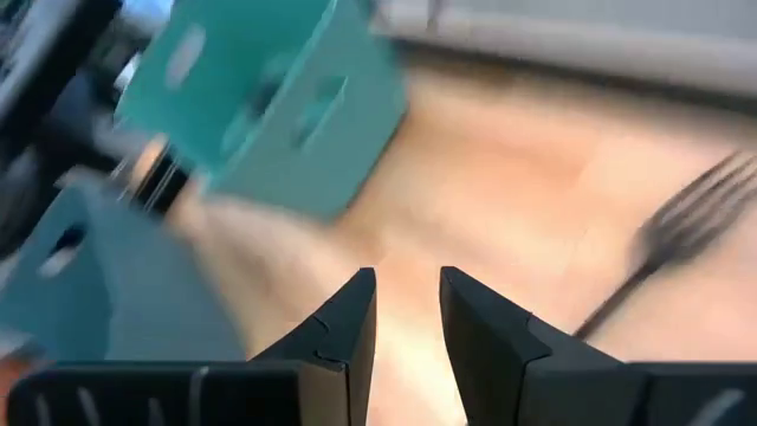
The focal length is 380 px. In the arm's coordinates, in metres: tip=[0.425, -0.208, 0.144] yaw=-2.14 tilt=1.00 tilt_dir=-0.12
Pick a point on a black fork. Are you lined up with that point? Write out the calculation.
Black fork: pixel (705, 207)
Spot straight below the gripper: (537, 350)
Error right in the image ≈ 0.095 m
Error up in the image ≈ 0.060 m
Image right, in the arm's axes = (cos(yaw), sin(yaw)) = (cos(-2.14), sin(-2.14)) = (-0.539, -0.842)
Image up, in the arm's axes = (-sin(yaw), cos(yaw)) = (0.842, -0.539)
Move = error right × image right + error up × image up = 0.095 × (-0.539, -0.842) + 0.060 × (0.842, -0.539) = (-0.001, -0.112) m
Goal = tip + move = (0.425, -0.208) + (-0.001, -0.112) = (0.424, -0.320) m
Distance to move = √((-0.001)² + (-0.112)²) = 0.112 m
Lined up (within 0.02 m)? 0.112 ≥ 0.02, so no
